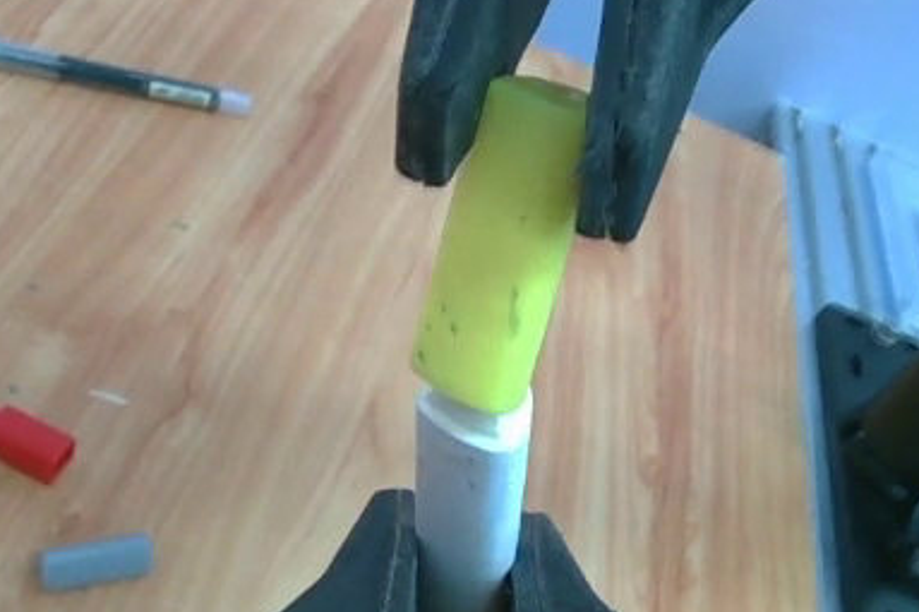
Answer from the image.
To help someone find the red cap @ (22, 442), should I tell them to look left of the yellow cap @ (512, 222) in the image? yes
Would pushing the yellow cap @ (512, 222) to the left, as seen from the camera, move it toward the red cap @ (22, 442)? yes
